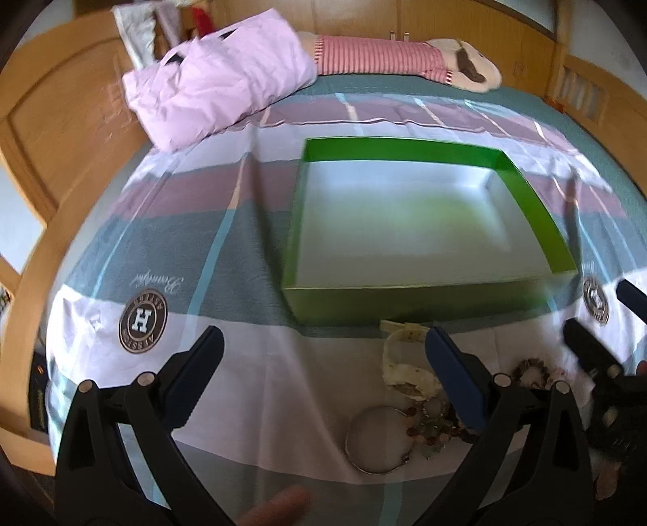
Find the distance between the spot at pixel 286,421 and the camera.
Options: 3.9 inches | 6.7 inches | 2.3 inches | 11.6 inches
6.7 inches

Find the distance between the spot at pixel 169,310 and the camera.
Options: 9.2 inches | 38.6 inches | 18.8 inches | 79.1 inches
9.2 inches

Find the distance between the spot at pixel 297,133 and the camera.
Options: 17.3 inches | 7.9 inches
17.3 inches

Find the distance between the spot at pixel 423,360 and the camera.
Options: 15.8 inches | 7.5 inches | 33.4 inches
7.5 inches

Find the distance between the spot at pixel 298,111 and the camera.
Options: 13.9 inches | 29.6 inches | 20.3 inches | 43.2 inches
20.3 inches

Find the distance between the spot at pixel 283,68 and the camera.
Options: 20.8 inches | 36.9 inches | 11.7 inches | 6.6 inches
20.8 inches

